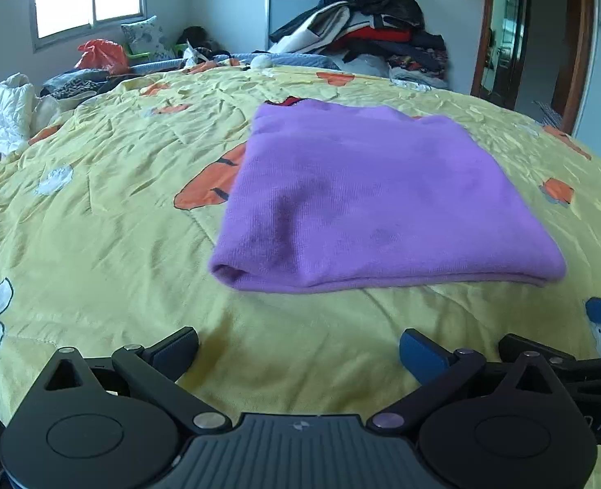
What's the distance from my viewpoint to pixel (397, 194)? 21.5 cm
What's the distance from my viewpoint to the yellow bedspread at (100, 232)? 20.5 cm
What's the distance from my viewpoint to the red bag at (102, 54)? 107.7 cm
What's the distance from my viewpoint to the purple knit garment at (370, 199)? 20.9 cm
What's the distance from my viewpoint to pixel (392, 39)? 156.7 cm
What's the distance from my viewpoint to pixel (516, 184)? 28.0 cm
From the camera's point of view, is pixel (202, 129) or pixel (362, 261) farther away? pixel (202, 129)
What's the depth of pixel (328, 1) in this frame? 153.4 cm
